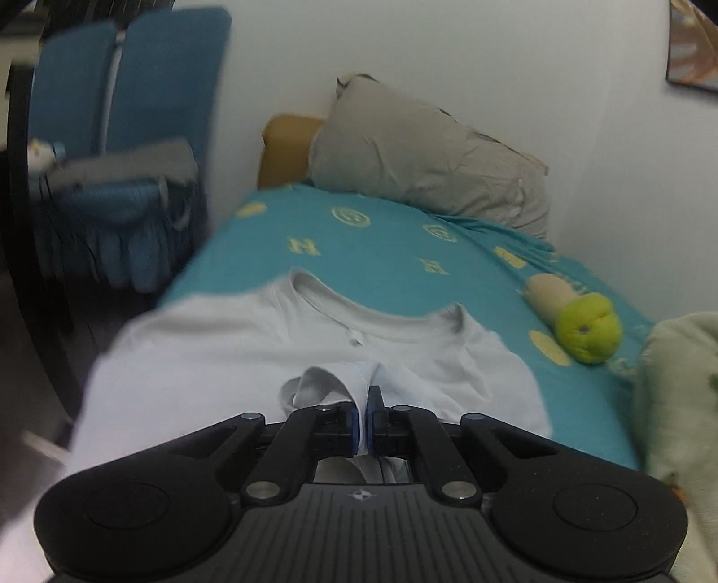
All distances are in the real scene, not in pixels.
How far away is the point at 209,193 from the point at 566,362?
1.030m

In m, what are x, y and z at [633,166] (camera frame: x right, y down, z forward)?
(0.905, -0.494, 0.760)

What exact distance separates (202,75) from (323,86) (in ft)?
1.195

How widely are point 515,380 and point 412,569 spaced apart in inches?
9.95

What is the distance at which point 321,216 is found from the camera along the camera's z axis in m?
0.597

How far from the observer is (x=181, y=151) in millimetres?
719

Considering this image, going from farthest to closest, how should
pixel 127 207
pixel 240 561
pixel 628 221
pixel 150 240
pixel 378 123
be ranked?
pixel 628 221
pixel 378 123
pixel 150 240
pixel 127 207
pixel 240 561

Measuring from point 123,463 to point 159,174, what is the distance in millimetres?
721

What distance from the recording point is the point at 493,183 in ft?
2.481

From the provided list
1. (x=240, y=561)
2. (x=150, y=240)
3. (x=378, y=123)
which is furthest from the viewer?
(x=378, y=123)

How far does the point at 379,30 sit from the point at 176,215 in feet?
2.475

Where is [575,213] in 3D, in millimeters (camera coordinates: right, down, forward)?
(817, -388, 1060)

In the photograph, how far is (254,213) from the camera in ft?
1.851

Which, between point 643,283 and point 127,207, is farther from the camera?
point 643,283

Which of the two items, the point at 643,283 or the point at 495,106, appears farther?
the point at 495,106

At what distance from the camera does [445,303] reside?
0.428m

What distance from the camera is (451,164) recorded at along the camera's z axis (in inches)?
29.06

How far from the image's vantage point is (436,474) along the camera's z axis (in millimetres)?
65

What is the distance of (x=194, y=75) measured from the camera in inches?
27.15

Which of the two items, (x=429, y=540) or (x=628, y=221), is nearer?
(x=429, y=540)

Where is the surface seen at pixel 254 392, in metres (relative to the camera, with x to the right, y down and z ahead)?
(-0.074, 0.053, 0.217)

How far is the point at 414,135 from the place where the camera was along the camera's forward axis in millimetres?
722

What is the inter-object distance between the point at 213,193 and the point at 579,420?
3.501 ft
